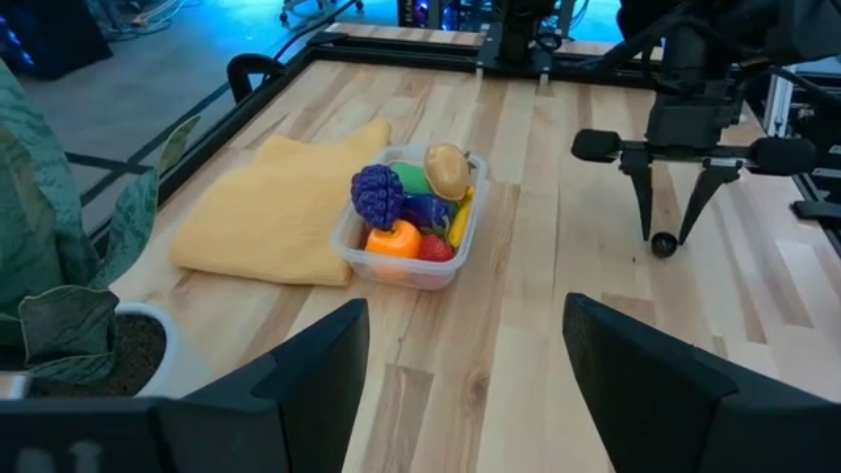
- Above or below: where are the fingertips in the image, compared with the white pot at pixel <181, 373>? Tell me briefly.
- The fingertips appear above the white pot at pixel <181, 373> in the image.
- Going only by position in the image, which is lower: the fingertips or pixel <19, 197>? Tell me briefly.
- The fingertips are lower in the image.
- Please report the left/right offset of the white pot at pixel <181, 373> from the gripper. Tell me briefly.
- For the white pot at pixel <181, 373>: 17 cm left.
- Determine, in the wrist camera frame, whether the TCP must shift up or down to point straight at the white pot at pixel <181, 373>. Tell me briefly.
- Down, toward the white pot at pixel <181, 373>.
